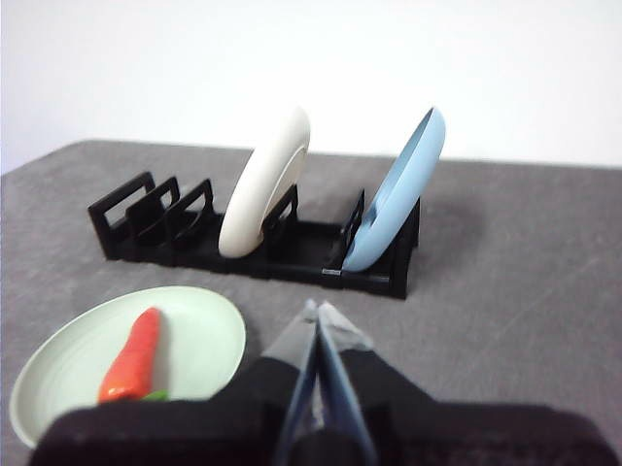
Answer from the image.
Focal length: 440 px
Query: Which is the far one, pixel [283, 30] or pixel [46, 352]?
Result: Pixel [283, 30]
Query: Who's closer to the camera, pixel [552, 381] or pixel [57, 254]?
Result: Pixel [552, 381]
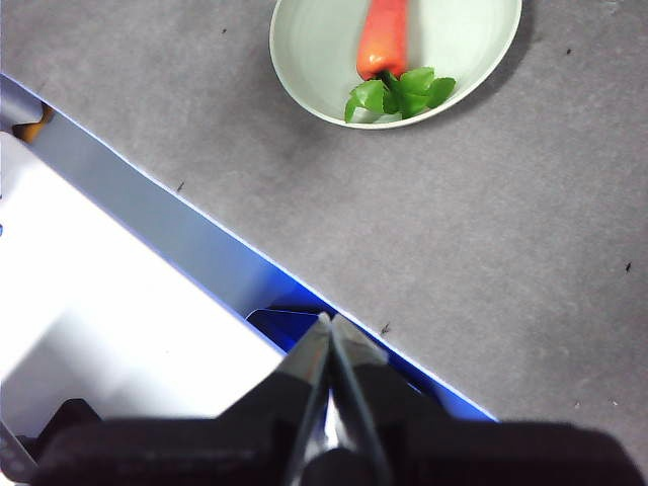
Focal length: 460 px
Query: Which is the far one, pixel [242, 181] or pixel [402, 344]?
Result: Pixel [242, 181]
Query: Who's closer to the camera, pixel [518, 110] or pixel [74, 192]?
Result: Pixel [518, 110]
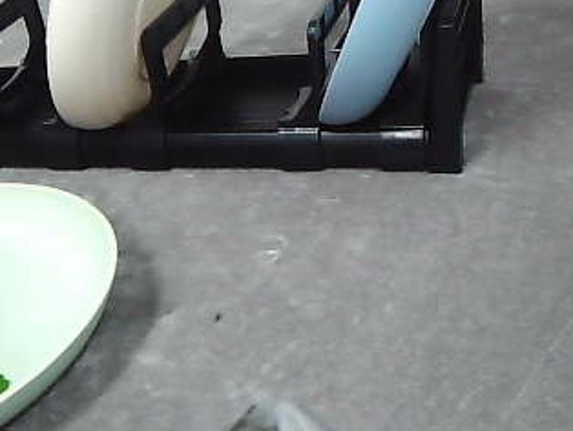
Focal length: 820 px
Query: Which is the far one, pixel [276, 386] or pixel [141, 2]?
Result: Pixel [141, 2]
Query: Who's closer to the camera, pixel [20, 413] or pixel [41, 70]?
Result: Pixel [20, 413]
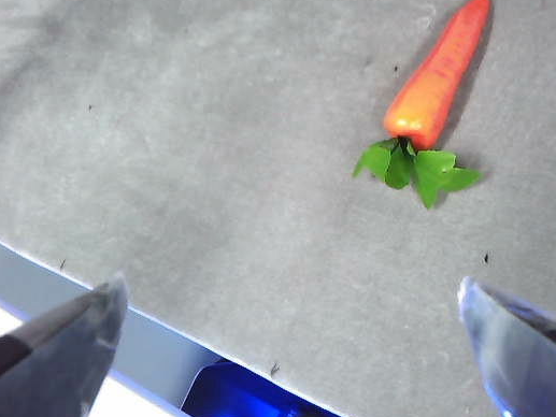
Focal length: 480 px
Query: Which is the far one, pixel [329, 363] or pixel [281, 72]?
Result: Pixel [281, 72]
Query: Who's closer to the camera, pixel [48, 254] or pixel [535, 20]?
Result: Pixel [535, 20]
